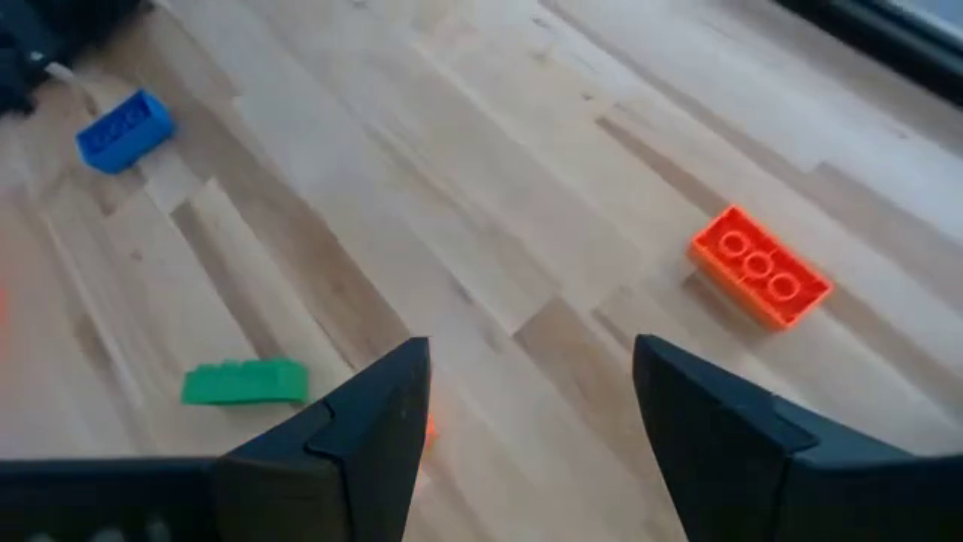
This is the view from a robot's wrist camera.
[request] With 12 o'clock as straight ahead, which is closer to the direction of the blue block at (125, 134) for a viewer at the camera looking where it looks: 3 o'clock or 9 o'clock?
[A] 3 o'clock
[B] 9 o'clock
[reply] [B] 9 o'clock
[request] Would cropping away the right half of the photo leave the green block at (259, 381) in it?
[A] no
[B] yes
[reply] [B] yes
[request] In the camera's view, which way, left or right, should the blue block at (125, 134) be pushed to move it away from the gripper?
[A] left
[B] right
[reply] [A] left
